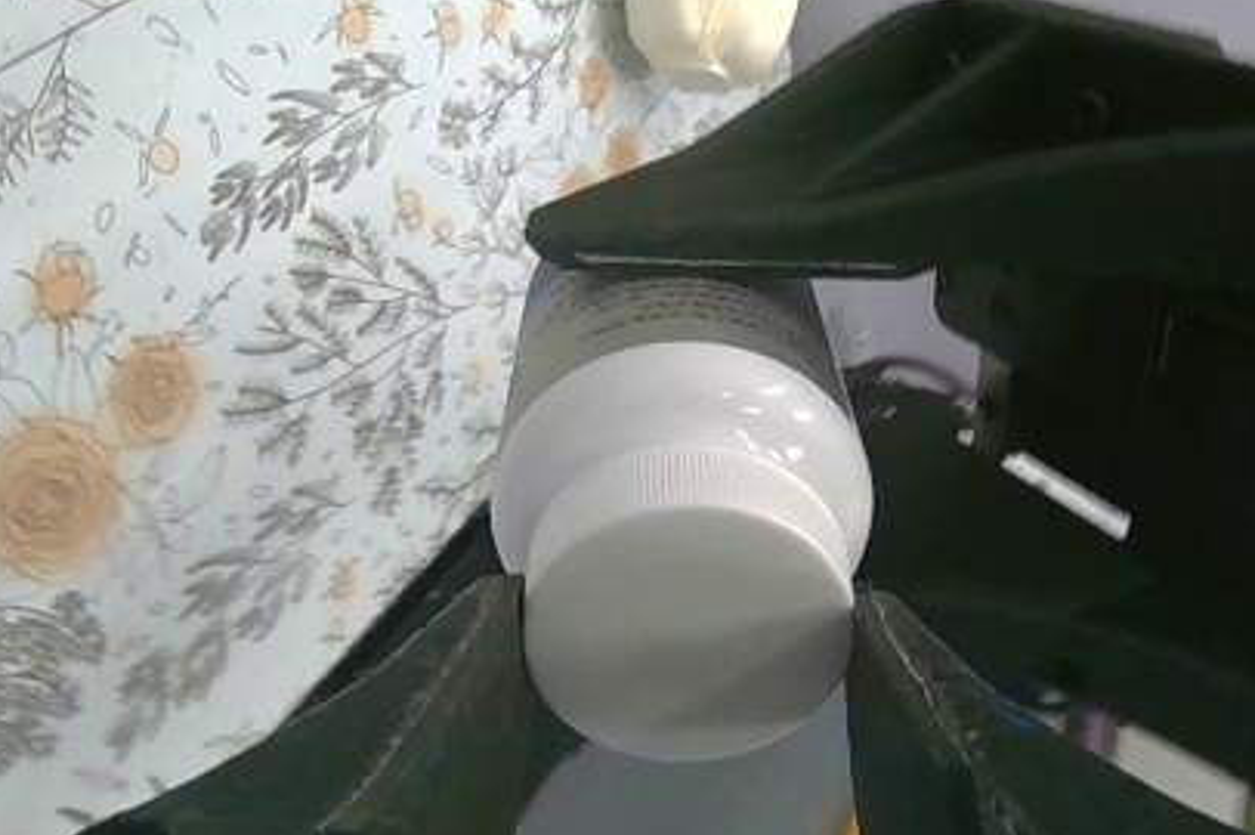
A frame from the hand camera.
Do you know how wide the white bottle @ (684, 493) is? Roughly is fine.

Something like 5 cm.

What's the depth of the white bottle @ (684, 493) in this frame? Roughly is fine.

I'd say 13 cm.

